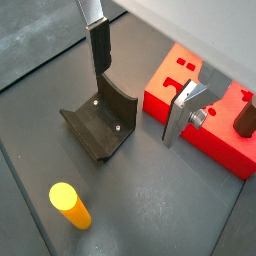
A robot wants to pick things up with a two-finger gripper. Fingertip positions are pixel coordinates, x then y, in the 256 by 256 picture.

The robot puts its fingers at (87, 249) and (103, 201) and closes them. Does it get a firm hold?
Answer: No

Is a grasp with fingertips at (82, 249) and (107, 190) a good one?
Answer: No

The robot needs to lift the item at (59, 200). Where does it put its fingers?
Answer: [[59, 227], [80, 185]]

